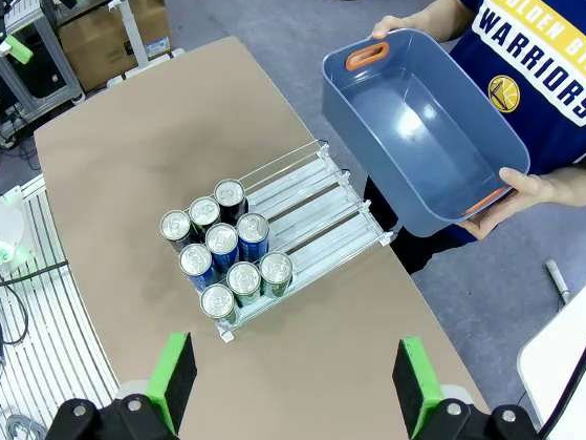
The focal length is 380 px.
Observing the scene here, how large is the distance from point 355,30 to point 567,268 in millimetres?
1912

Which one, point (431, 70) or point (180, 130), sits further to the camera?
point (180, 130)

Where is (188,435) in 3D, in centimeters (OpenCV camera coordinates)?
(-19.0, 38.8, 59.0)

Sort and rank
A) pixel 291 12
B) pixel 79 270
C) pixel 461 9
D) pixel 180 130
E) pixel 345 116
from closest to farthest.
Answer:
pixel 345 116 → pixel 461 9 → pixel 79 270 → pixel 180 130 → pixel 291 12

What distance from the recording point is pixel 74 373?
2.376 feet

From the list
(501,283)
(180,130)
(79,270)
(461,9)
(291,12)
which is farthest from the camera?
(291,12)

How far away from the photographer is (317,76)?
79.10 inches

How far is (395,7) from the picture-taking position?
2.304m

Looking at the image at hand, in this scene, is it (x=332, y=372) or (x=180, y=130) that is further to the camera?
(x=180, y=130)

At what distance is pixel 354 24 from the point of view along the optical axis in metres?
2.193

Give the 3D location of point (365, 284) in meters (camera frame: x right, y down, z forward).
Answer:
(0.141, 0.123, 0.718)

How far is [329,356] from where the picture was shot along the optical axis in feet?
2.175

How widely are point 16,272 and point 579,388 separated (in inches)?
57.18

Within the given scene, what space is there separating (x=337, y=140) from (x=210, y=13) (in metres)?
1.225

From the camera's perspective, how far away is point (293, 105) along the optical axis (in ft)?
6.315

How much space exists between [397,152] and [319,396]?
0.443m

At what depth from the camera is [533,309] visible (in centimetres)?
165.7

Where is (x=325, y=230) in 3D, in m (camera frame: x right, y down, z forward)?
(0.065, 0.021, 0.751)

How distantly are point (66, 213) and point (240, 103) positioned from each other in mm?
469

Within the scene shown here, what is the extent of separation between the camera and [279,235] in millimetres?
736

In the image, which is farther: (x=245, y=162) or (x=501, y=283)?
(x=501, y=283)

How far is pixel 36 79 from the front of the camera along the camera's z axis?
5.234 feet

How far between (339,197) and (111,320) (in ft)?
1.702
